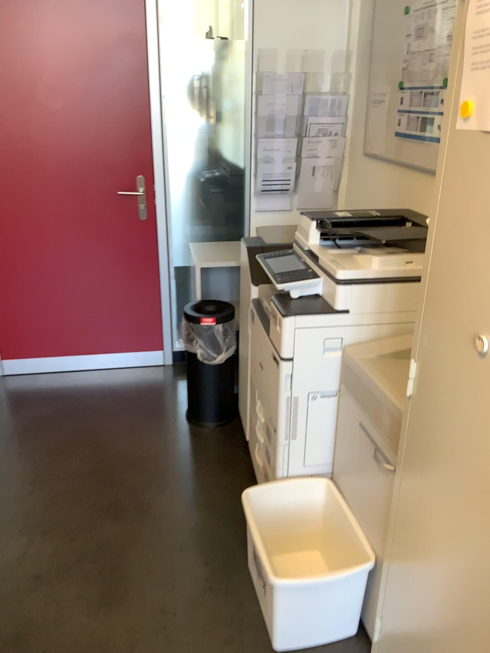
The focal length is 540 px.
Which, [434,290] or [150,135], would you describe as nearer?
[434,290]

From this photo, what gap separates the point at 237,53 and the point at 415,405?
7.61 ft

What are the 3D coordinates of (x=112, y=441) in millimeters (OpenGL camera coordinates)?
(-633, -587, -2615)

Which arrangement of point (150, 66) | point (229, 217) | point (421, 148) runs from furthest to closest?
point (229, 217)
point (150, 66)
point (421, 148)

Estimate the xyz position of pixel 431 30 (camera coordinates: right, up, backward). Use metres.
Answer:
(0.69, 1.06, -2.00)

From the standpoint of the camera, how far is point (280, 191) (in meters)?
3.06

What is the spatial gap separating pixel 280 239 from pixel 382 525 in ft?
4.00

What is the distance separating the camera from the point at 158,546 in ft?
6.57

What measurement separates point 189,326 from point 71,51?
1.47 m

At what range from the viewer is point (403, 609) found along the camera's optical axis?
1.37m

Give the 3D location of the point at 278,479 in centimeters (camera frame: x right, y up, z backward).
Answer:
(12, -57, -194)

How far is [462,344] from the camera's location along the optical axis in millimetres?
993

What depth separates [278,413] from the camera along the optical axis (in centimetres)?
183

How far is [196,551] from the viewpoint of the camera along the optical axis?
6.51ft

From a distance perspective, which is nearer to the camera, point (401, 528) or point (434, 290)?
point (434, 290)

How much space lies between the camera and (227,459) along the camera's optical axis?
2504 mm

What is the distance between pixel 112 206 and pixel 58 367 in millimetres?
1032

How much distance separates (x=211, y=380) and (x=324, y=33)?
1886 mm

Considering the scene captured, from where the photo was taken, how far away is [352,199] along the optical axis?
296cm

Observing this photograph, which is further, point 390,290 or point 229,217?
point 229,217

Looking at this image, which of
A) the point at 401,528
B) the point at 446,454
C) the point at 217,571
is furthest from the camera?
the point at 217,571

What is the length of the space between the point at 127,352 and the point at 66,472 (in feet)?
3.51

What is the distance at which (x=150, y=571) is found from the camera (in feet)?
6.22
